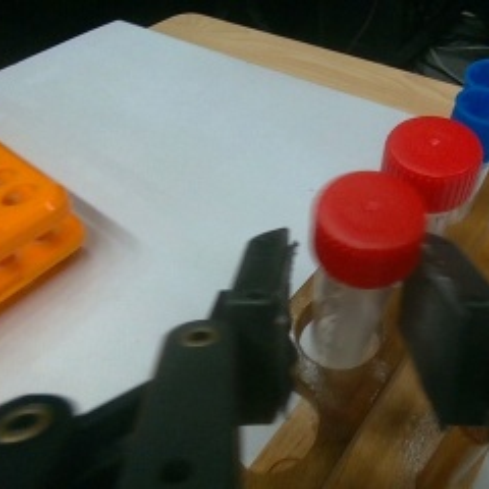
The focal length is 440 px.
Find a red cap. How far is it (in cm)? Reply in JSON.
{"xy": [367, 219], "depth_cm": 6.8}
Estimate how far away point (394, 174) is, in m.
0.10
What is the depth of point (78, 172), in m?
0.31
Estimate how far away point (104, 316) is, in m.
0.23
